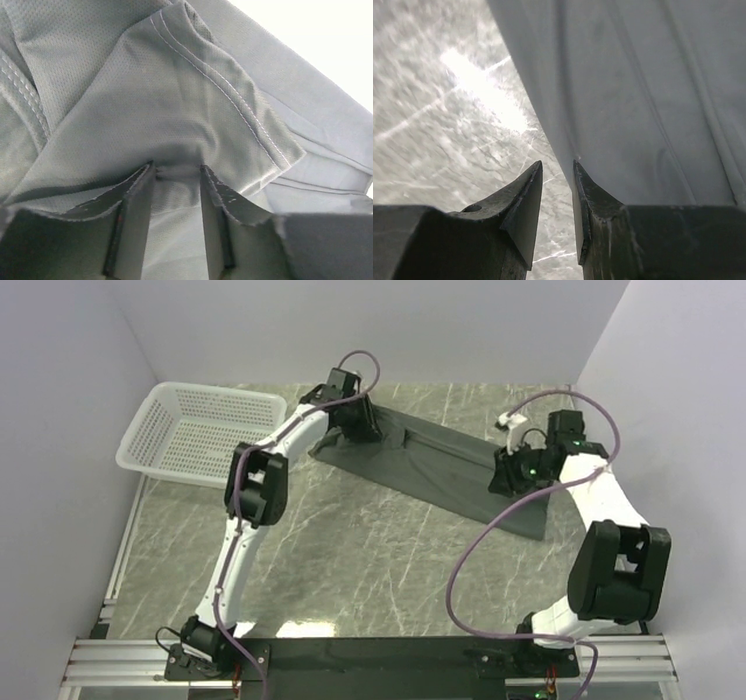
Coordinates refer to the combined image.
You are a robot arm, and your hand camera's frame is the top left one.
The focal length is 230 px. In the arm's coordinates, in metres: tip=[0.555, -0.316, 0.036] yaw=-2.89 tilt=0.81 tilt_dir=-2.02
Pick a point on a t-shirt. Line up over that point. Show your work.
T-shirt: pixel (175, 104)
Where the gripper would land: (172, 166)
Offset right in the image ~ 0.001 m
Offset up in the image ~ 0.040 m
Image right, in the arm's axes = (cos(yaw), sin(yaw)) = (cos(-2.89), sin(-2.89)) = (-0.969, -0.249)
Image up, in the arm's axes = (-sin(yaw), cos(yaw)) = (0.249, -0.969)
Move = offset right * image right + offset up * image up = 0.001 * (-0.969, -0.249) + 0.040 * (0.249, -0.969) = (0.009, -0.039) m
Target = tip + move = (0.555, -0.316) + (0.009, -0.039) = (0.564, -0.355) m
Distance to move = sqrt(0.009**2 + (-0.039)**2) = 0.040 m
Lined up already (within 0.02 m)? 0.040 >= 0.02, so no
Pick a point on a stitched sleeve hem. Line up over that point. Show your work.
Stitched sleeve hem: pixel (245, 112)
Where the gripper would land: (172, 166)
Offset right in the image ~ 0.045 m
Offset up in the image ~ 0.035 m
Image right, in the arm's axes = (cos(yaw), sin(yaw)) = (cos(-2.89), sin(-2.89)) = (-0.969, -0.249)
Image up, in the arm's axes = (-sin(yaw), cos(yaw)) = (0.249, -0.969)
Move = offset right * image right + offset up * image up = 0.045 * (-0.969, -0.249) + 0.035 * (0.249, -0.969) = (-0.035, -0.045) m
Target = tip + move = (0.555, -0.316) + (-0.035, -0.045) = (0.520, -0.361) m
Distance to move = sqrt((-0.035)**2 + (-0.045)**2) = 0.057 m
Lined up already (within 0.02 m)? 0.057 >= 0.02, so no
